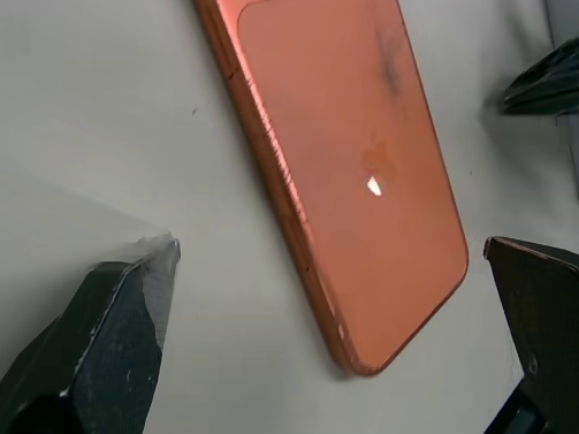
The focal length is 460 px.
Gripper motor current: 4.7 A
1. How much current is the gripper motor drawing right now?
The gripper motor is drawing 4.7 A.
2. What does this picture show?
An orange phone-shaped object lies on a pale surface, with dark gripper fingers reaching in from the edges.
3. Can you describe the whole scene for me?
A shiny orange object shaped like a smartphone lies at a slant on a plain, pale surface. Dark, scuffed gripper parts come in at the lower left and on the right, and soft shadows fall across the surface.
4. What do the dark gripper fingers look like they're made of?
They look like dark, worn plastic, though it's hard to be certain.
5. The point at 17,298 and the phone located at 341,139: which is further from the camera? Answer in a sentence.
Of the point at 17,298 and the phone located at 341,139, the one farther from the camera is the phone located at 341,139.
